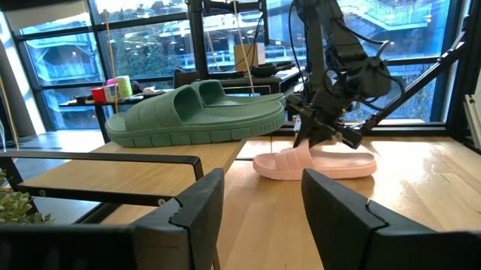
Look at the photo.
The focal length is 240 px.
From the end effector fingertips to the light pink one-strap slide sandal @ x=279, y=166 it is 39.4 cm.
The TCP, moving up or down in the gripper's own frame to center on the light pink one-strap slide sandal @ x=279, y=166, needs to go 16.8 cm down.
